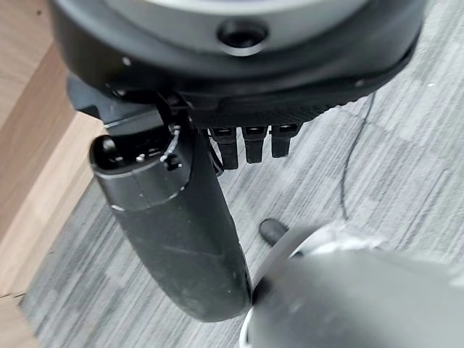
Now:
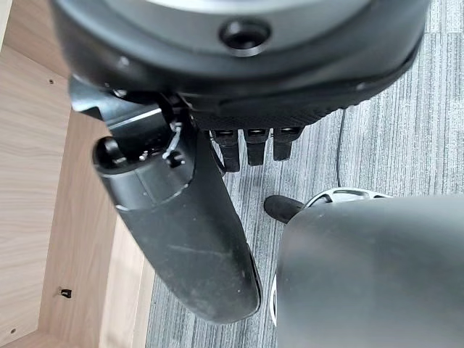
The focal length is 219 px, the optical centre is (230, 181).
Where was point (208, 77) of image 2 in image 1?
on the gripper
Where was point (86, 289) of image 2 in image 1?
out of view
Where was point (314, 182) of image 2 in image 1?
hidden
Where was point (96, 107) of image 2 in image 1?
on the gripper
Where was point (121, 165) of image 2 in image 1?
on the gripper
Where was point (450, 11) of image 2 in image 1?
[417, 117]
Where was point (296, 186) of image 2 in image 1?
hidden
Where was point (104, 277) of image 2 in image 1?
[16, 209]
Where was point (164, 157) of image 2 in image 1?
moved
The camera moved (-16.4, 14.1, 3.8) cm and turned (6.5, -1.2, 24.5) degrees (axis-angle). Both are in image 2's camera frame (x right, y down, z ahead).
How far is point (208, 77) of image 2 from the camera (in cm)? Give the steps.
Same point in image 1: it moves with the camera, so can't triangulate
Depth by eye ≈ 4.5 cm
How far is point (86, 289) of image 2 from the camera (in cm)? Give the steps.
Same point in image 1: out of view, so can't triangulate
Depth by eye ≈ 57.0 cm
